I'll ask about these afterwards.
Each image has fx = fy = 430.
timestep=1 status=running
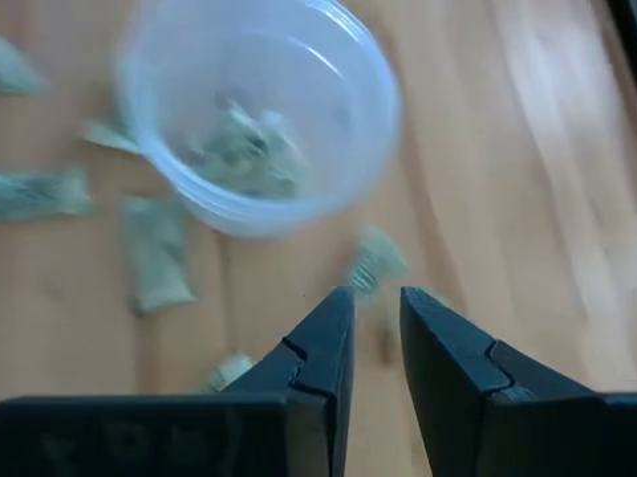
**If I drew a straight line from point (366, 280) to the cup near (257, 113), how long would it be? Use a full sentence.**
A string stretched from point (366, 280) to the cup near (257, 113) would measure 11.0 centimeters.

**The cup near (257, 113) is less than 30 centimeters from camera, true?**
yes

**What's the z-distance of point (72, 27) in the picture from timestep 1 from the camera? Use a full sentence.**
The picture puts point (72, 27) in the picture from timestep 1 at a depth of 24.1 centimeters.

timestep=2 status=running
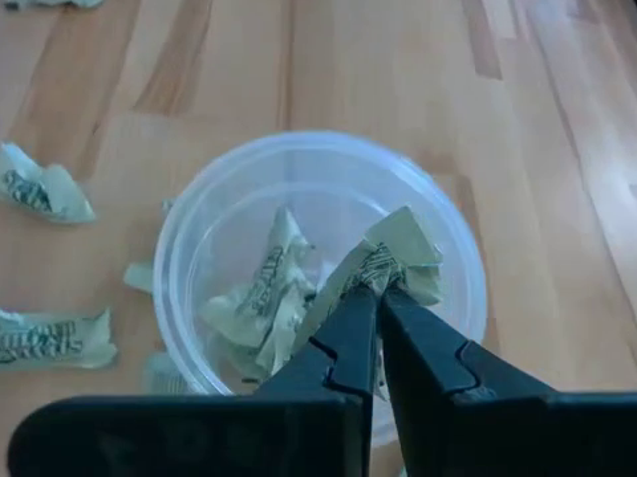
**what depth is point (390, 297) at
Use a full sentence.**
The range from the camera to point (390, 297) is 9.7 centimeters.

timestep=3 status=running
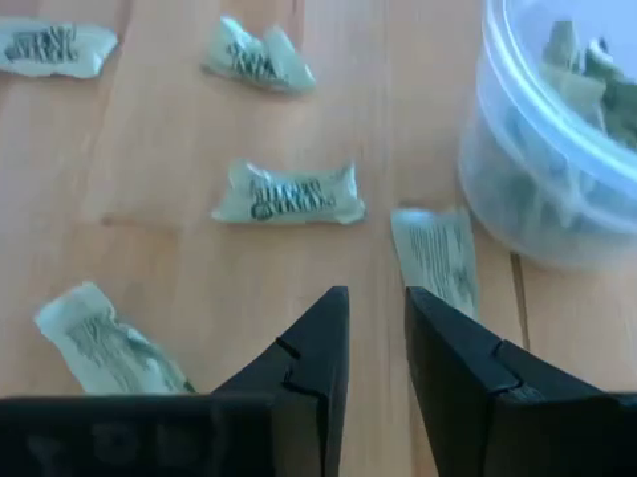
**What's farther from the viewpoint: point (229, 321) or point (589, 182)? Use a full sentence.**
From the camera's viewpoint, the farther of point (229, 321) and point (589, 182) is point (229, 321).

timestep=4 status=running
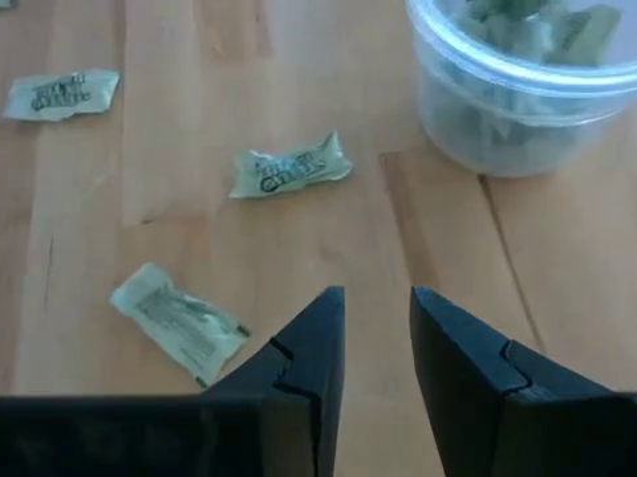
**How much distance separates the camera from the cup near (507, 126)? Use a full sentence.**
The depth at the cup near (507, 126) is 15.1 centimeters.

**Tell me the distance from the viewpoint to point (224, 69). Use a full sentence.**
From the viewpoint of this photo, point (224, 69) is 24.7 centimeters away.

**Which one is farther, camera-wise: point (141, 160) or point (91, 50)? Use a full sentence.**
Between point (91, 50) and point (141, 160), the one that lies farther from the camera is point (91, 50).

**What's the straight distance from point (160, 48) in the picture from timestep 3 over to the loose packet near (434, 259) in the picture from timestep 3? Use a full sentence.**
The estimated distance from the loose packet near (434, 259) in the picture from timestep 3 to point (160, 48) in the picture from timestep 3 is 16.4 centimeters.

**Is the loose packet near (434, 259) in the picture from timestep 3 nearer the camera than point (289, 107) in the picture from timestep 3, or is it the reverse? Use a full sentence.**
Checking the loose packet near (434, 259) in the picture from timestep 3 against point (289, 107) in the picture from timestep 3, the one with less depth is the loose packet near (434, 259) in the picture from timestep 3.

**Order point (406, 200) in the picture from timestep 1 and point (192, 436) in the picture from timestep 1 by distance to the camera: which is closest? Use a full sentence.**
Of point (192, 436) in the picture from timestep 1 and point (406, 200) in the picture from timestep 1, the one nearer the lens is point (192, 436) in the picture from timestep 1.

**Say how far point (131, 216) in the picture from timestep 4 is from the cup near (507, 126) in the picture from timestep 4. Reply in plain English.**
Straight-line distance, point (131, 216) in the picture from timestep 4 to the cup near (507, 126) in the picture from timestep 4: 17.4 centimeters.

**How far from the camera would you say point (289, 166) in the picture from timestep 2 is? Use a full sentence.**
The depth of point (289, 166) in the picture from timestep 2 is 16.3 centimeters.

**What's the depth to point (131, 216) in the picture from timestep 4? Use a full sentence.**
Measured from the camera, point (131, 216) in the picture from timestep 4 is 21.7 centimeters away.

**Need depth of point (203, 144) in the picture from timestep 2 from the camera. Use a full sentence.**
Looking through the camera, point (203, 144) in the picture from timestep 2 is about 24.8 centimeters away.

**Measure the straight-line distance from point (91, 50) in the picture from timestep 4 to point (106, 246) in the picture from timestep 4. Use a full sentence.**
Measured point to point, point (91, 50) in the picture from timestep 4 and point (106, 246) in the picture from timestep 4 are 13.3 centimeters apart.

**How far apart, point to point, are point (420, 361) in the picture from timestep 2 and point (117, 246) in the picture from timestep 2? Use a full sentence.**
The distance from point (420, 361) in the picture from timestep 2 to point (117, 246) in the picture from timestep 2 is 18.4 centimeters.

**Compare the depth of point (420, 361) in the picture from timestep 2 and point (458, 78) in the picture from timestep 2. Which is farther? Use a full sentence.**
Comparing point (458, 78) in the picture from timestep 2 and point (420, 361) in the picture from timestep 2, the more distant object is point (458, 78) in the picture from timestep 2.

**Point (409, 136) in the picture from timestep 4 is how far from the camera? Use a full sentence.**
Seen from the camera, point (409, 136) in the picture from timestep 4 lies at a depth of 21.5 centimeters.

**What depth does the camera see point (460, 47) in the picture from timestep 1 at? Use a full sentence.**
Point (460, 47) in the picture from timestep 1 is at a depth of 31.3 centimeters.

